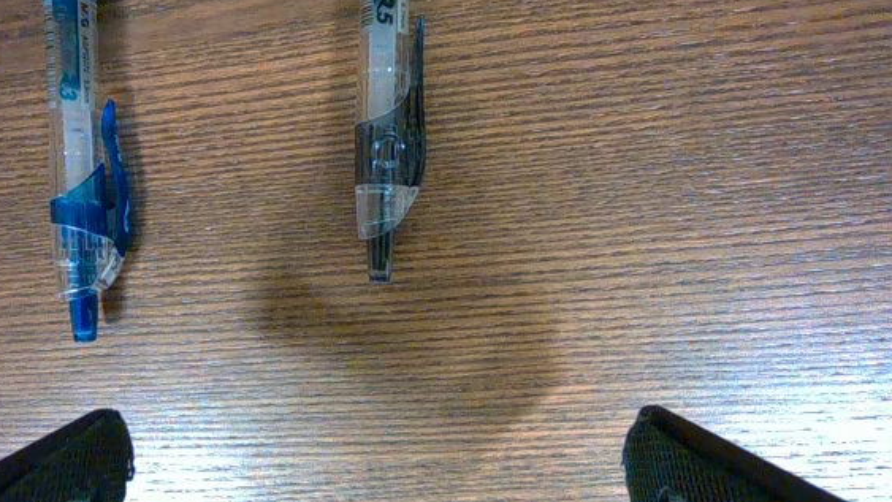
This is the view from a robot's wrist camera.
Find the distance between the blue pen at pixel (x=91, y=222) and the camera. Roughly is fine. Reply in plain English.
It's 11cm away.
Tell me if the tool tip is pointed at the blue pen at pixel (x=91, y=222) with no more than 3cm of miss.
Nope
